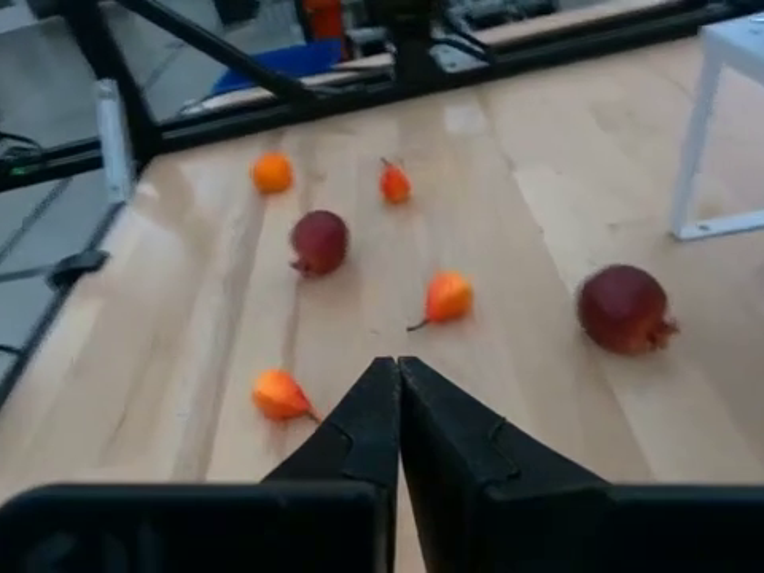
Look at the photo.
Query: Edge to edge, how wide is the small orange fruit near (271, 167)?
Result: 4.1 cm
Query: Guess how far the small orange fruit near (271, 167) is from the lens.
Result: 52.7 cm
